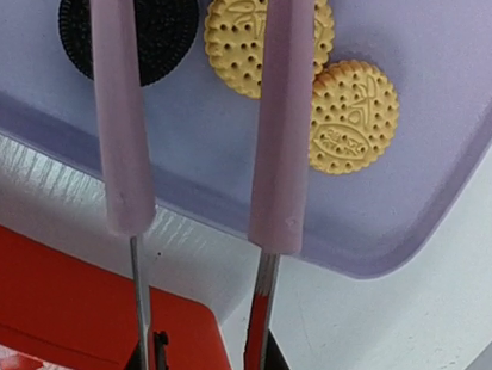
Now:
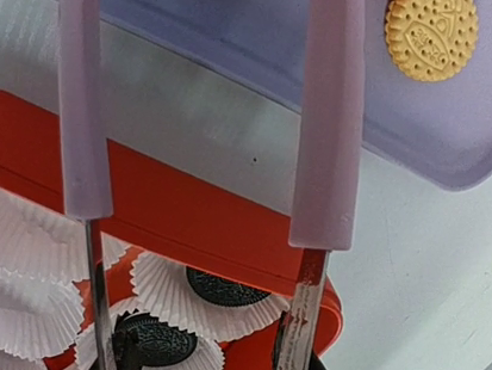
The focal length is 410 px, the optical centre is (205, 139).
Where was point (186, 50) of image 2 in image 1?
[80, 163]
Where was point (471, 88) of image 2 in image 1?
[390, 179]
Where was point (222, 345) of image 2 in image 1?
out of view
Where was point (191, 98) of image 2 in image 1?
[92, 199]
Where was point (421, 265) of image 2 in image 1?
[338, 336]
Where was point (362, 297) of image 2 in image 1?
hidden
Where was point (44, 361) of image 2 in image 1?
out of view
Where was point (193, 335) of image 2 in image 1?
out of view
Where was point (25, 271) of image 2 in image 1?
out of view
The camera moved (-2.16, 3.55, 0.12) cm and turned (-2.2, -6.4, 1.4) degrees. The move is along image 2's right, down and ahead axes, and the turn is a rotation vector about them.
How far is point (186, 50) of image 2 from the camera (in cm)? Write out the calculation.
In image 1: (80, 163)
Lens distortion: small
Without the rotation = (80, 163) rotated by (2.2, 6.4, -1.4) degrees = (129, 149)
Disparity in y = 149 - 50 = 99 px
Pixels from centre = 149 - 139 = 10 px
Depth = (focal length · move down - pixels from centre · move ahead) / disparity = (410 · 3.55 - 10 · 0.12) / 99 = (1455.5 - 1.2) / 99 = 1454.3 / 99 = 14.7 cm
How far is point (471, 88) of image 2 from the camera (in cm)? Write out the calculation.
In image 1: (390, 179)
Lens distortion: too large to triangulate
Estimated depth ≈ 17.5 cm
